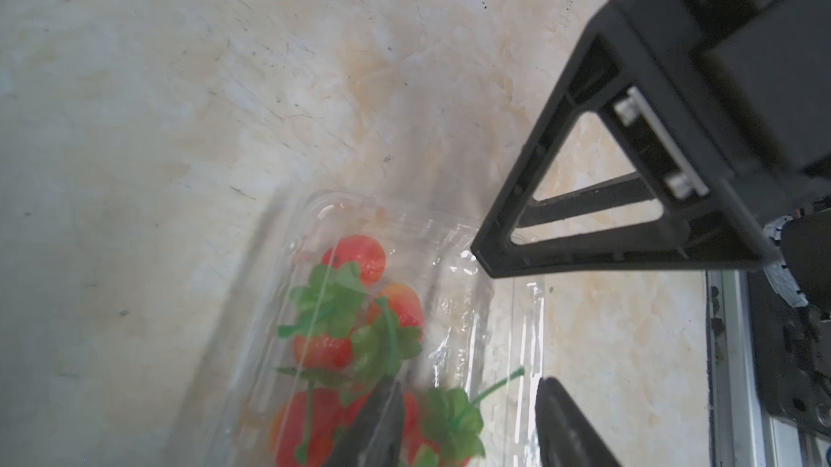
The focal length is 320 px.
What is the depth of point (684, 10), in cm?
6.2
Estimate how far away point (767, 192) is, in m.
0.064
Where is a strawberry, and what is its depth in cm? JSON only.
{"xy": [357, 247], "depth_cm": 13.9}
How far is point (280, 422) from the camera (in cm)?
11.0
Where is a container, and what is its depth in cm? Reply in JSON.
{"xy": [483, 315], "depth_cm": 15.0}
